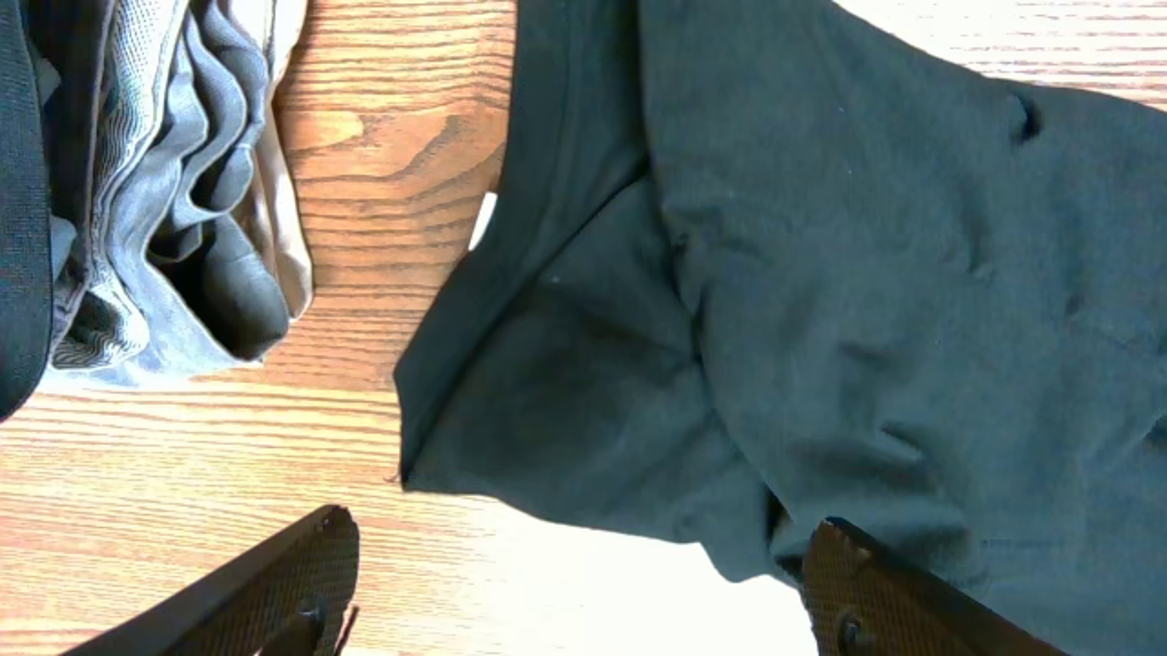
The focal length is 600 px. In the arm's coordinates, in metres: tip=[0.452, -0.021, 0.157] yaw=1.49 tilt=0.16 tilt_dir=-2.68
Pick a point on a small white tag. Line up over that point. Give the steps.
Small white tag: pixel (485, 223)
Where the gripper would land: (615, 299)
Offset right in the image ≈ -0.054 m
Offset up in the image ≈ 0.027 m
Image right, in the arm's axes = (cos(yaw), sin(yaw)) = (cos(1.49), sin(1.49)) = (0.081, 0.997)
Image up, in the arm's axes = (-sin(yaw), cos(yaw)) = (-0.997, 0.081)
Move = offset right * image right + offset up * image up = -0.054 * (0.081, 0.997) + 0.027 * (-0.997, 0.081) = (-0.031, -0.052) m
Goal = tip + move = (0.452, -0.021) + (-0.031, -0.052) = (0.421, -0.073) m
Length of the move = sqrt((-0.031)^2 + (-0.052)^2) = 0.061 m
Lined up before moving (within 0.02 m)? 0.061 >= 0.02, so no
